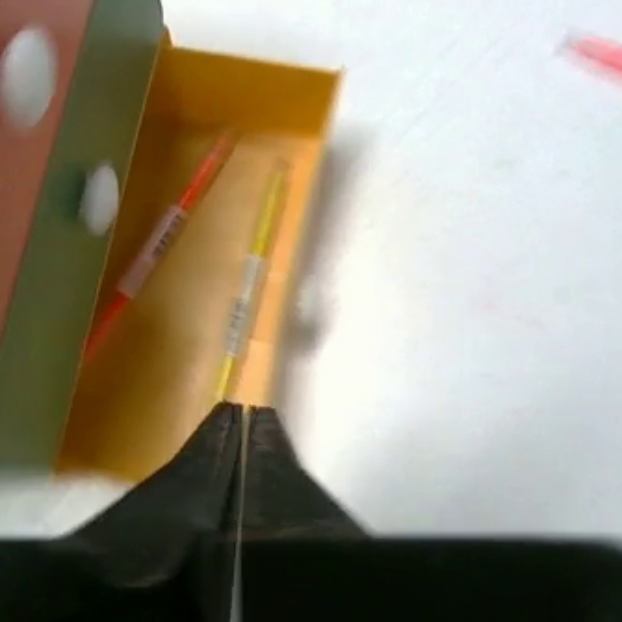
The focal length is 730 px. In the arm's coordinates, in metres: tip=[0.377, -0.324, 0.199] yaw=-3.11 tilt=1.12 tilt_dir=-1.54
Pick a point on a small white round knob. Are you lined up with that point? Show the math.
Small white round knob: at (28, 65)
Spot straight below the gripper: (261, 473)
Gap right in the picture: about -0.050 m
Gap up in the picture: about 0.081 m
Picture right, in the arm's axes = (cos(yaw), sin(yaw)) = (cos(-3.11), sin(-3.11)) = (-1.000, -0.032)
Picture up, in the arm's axes = (-sin(yaw), cos(yaw)) = (0.032, -1.000)
Move = gap right * picture right + gap up * picture up = -0.050 * (-1.000, -0.032) + 0.081 * (0.032, -1.000) = (0.053, -0.079) m
Target = tip + move = (0.377, -0.324) + (0.053, -0.079) = (0.430, -0.403) m
Distance to move = sqrt(0.053^2 + (-0.079)^2) = 0.095 m
Lined up (within 0.02 m)? 0.095 >= 0.02, so no
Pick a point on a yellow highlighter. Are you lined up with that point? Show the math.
Yellow highlighter: at (272, 205)
Spot straight below the gripper: (261, 473)
Gap right in the picture: about 0.004 m
Gap up in the picture: about 0.126 m
Picture right, in the arm's axes = (cos(yaw), sin(yaw)) = (cos(-3.11), sin(-3.11)) = (-1.000, -0.032)
Picture up, in the arm's axes = (-sin(yaw), cos(yaw)) = (0.032, -1.000)
Move = gap right * picture right + gap up * picture up = 0.004 * (-1.000, -0.032) + 0.126 * (0.032, -1.000) = (0.000, -0.126) m
Target = tip + move = (0.377, -0.324) + (0.000, -0.126) = (0.377, -0.450) m
Distance to move = sqrt(0.000^2 + (-0.126)^2) = 0.126 m
Lined up (within 0.02 m)? 0.126 >= 0.02, so no
